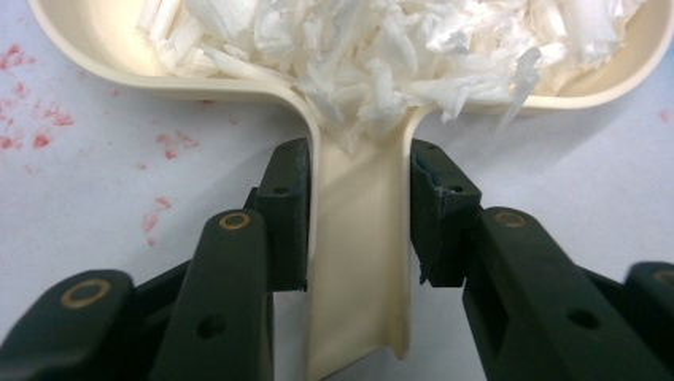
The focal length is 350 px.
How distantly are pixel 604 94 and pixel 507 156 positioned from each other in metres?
0.030

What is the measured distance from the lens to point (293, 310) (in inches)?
4.20

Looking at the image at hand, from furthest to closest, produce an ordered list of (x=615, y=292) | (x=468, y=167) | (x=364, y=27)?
(x=468, y=167) → (x=364, y=27) → (x=615, y=292)

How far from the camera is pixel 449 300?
0.111 metres

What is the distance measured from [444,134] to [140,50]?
0.095 meters

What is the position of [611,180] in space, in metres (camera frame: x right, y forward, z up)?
(0.092, 0.115, 0.004)

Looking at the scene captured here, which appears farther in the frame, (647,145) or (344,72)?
(647,145)

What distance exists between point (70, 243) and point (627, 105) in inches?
7.34

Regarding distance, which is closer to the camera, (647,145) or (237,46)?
(237,46)

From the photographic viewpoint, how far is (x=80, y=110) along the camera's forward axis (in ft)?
0.352

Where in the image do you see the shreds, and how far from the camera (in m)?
(382, 48), 0.090 m

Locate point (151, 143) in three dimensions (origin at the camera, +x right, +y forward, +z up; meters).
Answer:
(-0.058, 0.108, 0.015)

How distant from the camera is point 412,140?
9.6 centimetres

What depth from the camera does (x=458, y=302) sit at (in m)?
0.112

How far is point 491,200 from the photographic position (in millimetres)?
113

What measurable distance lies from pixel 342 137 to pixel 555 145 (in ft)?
0.241

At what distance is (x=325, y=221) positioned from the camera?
0.316 feet

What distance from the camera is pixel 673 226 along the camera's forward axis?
0.116 metres
